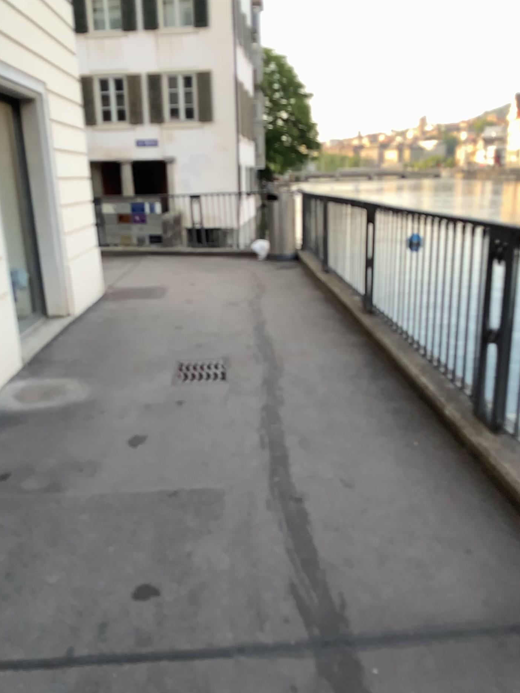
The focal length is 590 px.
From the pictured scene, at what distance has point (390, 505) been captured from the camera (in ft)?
8.34

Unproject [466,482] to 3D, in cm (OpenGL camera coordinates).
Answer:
(94, -62, -269)

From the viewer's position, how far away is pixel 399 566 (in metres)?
2.15

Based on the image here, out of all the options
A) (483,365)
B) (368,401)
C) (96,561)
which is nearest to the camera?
(96,561)

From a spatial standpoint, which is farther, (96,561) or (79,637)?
(96,561)

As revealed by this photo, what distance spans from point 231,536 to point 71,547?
0.63m

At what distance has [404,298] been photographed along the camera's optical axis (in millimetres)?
4316

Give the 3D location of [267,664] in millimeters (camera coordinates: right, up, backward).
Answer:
(22, -940, -1752)

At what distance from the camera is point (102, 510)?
8.44 feet

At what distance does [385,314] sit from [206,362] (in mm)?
1529

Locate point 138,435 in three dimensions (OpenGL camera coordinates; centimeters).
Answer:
(-68, -50, -333)

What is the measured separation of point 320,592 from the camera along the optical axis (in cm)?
205

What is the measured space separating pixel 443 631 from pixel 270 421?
5.70 ft

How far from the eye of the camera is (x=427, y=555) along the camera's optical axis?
2.21 m

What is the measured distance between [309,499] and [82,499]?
1018 millimetres

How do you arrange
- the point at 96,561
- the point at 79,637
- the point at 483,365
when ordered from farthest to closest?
1. the point at 483,365
2. the point at 96,561
3. the point at 79,637

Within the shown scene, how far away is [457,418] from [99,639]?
2047 millimetres

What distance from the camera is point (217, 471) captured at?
2.90 meters

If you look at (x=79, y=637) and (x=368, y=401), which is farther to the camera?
(x=368, y=401)

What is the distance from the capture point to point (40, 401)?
3854 mm

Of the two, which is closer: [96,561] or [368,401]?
[96,561]

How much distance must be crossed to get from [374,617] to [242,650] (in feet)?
1.44

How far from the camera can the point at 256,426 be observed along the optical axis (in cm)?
339
